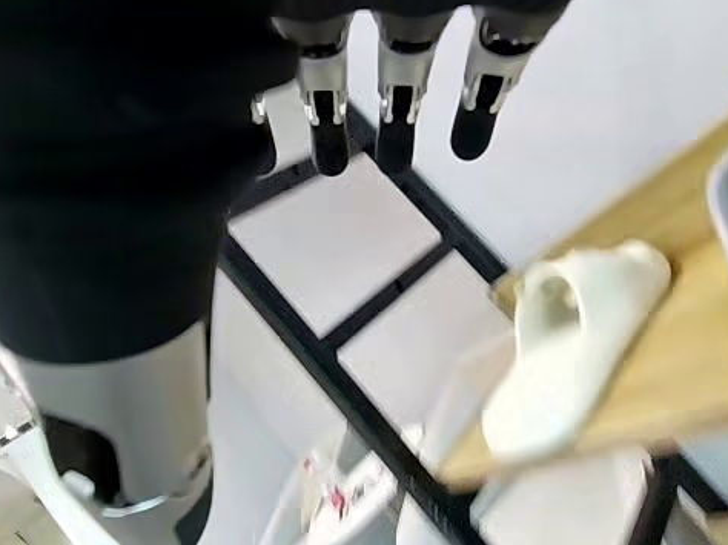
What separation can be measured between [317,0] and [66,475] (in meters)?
0.076

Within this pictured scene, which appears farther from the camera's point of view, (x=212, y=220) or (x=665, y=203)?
(x=665, y=203)

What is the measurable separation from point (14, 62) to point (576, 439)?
35.3cm

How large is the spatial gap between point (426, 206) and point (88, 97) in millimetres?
593

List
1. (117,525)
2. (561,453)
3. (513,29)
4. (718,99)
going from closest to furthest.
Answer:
1. (117,525)
2. (513,29)
3. (561,453)
4. (718,99)

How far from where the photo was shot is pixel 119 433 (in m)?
0.060

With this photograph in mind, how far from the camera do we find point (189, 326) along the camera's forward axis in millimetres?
60

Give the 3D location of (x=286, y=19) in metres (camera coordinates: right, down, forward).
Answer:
(-0.012, -0.041, 0.076)

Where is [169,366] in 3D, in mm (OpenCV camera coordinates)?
(-25, 12, 60)

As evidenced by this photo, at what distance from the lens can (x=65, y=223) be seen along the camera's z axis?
4.4 cm

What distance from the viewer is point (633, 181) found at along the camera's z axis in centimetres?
47.4

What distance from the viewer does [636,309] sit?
391mm

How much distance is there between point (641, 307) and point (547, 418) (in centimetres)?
12.4

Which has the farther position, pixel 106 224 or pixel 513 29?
pixel 513 29

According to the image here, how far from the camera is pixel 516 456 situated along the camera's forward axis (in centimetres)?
34.1

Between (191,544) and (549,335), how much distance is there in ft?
1.274

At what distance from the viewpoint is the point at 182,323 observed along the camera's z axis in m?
0.059

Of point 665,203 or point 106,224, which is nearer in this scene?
point 106,224

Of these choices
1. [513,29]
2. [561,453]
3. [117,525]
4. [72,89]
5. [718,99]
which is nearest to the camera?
[72,89]

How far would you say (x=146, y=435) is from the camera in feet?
0.207

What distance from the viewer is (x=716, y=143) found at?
0.379 meters

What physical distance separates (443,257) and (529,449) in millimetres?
293

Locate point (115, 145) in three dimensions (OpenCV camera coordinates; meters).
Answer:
(-0.024, -0.012, 0.044)
